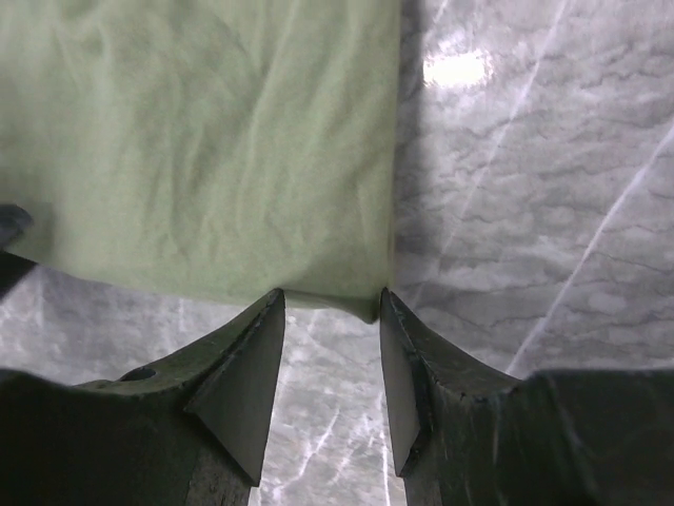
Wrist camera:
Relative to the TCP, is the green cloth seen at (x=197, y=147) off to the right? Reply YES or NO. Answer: NO
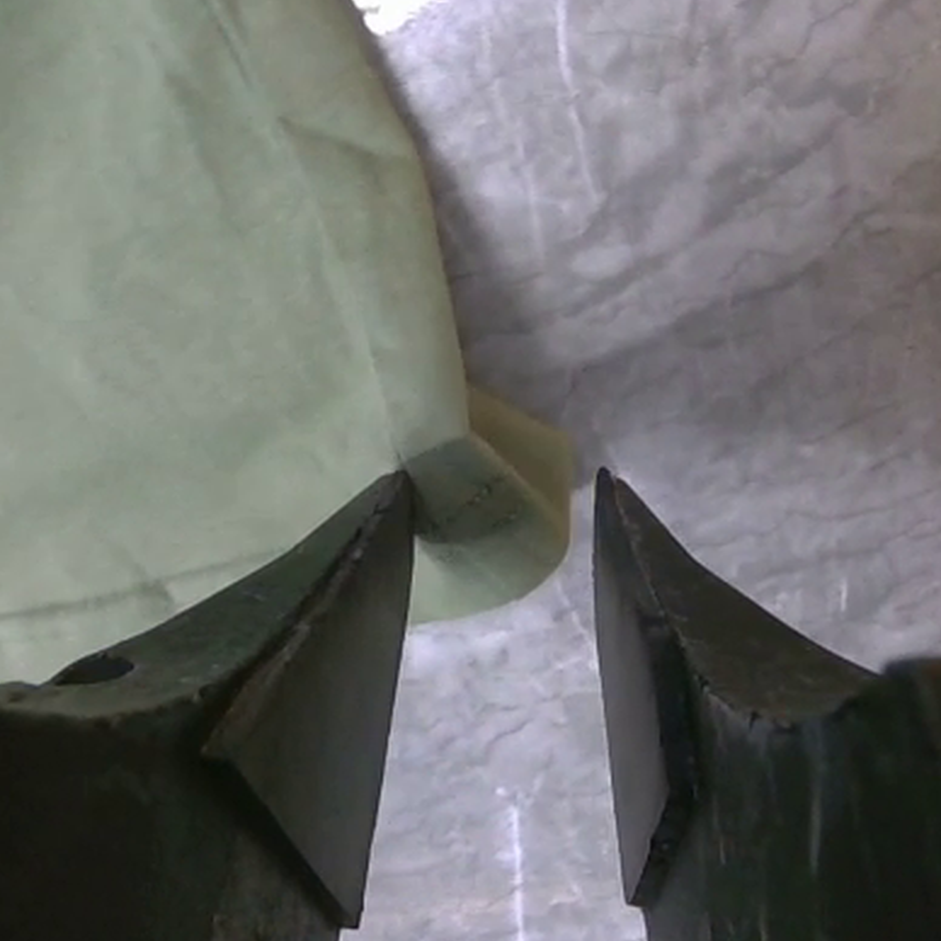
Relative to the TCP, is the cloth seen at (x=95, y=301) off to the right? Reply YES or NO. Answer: NO
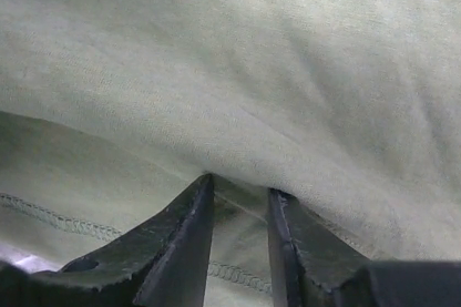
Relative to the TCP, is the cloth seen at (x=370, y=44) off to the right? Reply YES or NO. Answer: YES
